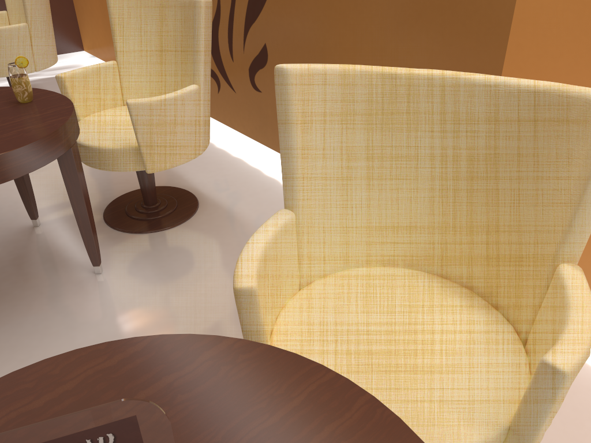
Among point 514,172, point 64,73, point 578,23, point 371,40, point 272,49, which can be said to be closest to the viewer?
point 514,172

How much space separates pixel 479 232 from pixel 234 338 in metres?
0.70

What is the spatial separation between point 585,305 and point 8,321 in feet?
6.25

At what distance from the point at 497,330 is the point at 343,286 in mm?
385

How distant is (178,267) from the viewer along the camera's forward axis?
220 centimetres

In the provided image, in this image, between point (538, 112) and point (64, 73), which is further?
point (64, 73)

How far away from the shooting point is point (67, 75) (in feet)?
7.73

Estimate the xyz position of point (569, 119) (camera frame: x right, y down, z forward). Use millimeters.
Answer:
(552, -206, 1032)

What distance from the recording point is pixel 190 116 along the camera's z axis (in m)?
2.19

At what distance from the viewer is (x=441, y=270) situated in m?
1.38

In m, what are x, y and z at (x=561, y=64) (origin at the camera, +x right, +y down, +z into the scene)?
(0.81, -0.48, 1.56)

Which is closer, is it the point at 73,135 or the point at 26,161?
the point at 26,161

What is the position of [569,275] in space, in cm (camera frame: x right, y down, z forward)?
(55, 11, 103)

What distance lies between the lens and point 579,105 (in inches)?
39.7

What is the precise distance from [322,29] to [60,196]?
164cm

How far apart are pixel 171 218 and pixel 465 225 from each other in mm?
1620

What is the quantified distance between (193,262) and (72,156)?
67cm

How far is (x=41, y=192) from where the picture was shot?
111 inches

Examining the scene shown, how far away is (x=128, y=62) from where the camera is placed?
8.37ft

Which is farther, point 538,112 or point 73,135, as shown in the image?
point 73,135

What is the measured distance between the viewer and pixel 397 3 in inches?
77.3

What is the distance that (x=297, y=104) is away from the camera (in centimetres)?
116

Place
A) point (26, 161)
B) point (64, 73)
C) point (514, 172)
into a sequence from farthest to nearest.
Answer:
1. point (64, 73)
2. point (26, 161)
3. point (514, 172)
